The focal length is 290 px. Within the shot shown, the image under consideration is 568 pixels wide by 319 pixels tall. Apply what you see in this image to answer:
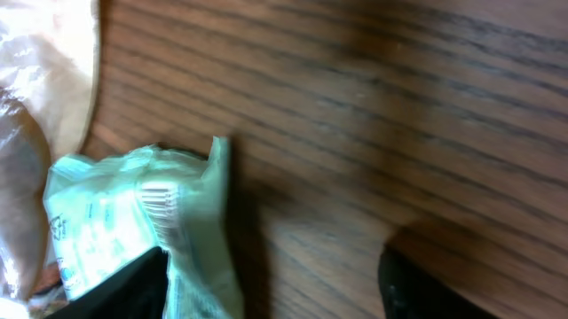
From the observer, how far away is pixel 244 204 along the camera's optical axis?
108 millimetres

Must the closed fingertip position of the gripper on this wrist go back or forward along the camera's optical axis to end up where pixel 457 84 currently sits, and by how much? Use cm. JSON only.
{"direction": "back", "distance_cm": 1.9}

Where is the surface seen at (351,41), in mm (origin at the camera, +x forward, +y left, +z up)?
(82, -20, 33)

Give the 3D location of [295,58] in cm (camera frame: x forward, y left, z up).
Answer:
(8.8, -0.4, 3.1)

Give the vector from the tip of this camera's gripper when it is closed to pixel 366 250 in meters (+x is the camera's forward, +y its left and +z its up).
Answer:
(0.002, -0.029, 0.004)

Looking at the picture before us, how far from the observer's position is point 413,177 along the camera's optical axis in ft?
0.283

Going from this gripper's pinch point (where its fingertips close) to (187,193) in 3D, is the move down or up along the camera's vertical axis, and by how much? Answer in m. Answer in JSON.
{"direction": "up", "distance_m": 0.024}

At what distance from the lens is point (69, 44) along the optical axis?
10.8 cm

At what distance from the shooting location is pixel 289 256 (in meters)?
0.108

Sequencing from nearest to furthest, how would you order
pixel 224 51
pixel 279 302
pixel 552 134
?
pixel 552 134
pixel 224 51
pixel 279 302

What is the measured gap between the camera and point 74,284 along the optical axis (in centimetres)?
10.7

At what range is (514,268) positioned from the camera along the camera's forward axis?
0.084 m

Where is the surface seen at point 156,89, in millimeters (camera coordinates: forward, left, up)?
(107, 47, 26)

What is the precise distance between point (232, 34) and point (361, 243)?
8.1cm

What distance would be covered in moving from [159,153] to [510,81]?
4.37 inches

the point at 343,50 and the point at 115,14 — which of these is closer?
the point at 343,50

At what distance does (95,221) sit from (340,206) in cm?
8.6

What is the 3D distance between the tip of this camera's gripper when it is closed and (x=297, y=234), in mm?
13

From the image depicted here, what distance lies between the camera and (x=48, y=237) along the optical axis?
0.398ft

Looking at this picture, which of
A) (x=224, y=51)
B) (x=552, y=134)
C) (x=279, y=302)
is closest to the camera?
(x=552, y=134)

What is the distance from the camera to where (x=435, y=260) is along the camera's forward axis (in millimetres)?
91

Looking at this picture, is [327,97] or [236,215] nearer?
[327,97]

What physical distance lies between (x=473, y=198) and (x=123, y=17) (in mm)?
131

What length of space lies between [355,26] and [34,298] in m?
0.165

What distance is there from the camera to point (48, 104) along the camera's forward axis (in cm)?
11.6

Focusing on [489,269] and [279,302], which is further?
[279,302]
